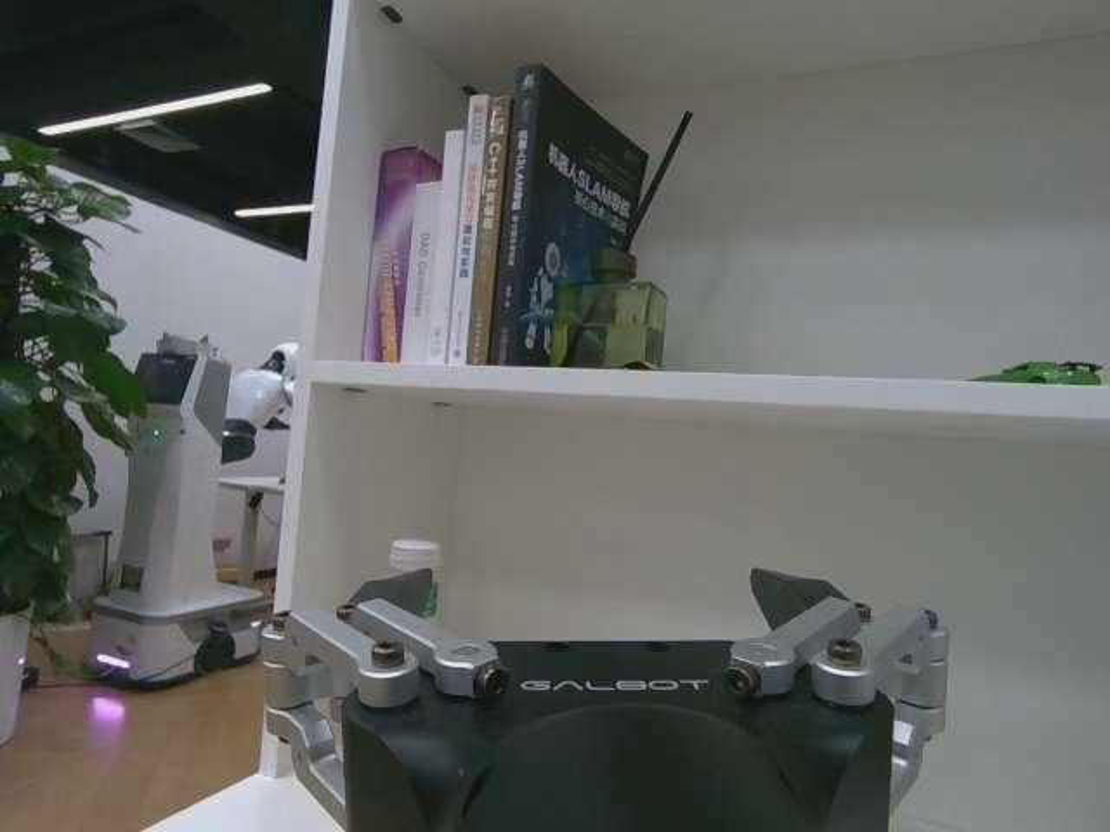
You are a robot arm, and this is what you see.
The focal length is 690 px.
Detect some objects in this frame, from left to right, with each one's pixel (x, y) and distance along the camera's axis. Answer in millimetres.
- green potted plant: [61, 378]; 2046 mm
- white robot: [169, 619]; 2493 mm
- white table: [252, 487]; 3314 mm
- purple book: [401, 169]; 614 mm
- white book: [413, 345]; 594 mm
- white book: [446, 231]; 582 mm
- white book: [479, 106]; 577 mm
- brown book: [495, 162]; 567 mm
- dark blue book: [574, 181]; 613 mm
- green glass bottle: [616, 319]; 577 mm
- green toy car: [1044, 373]; 416 mm

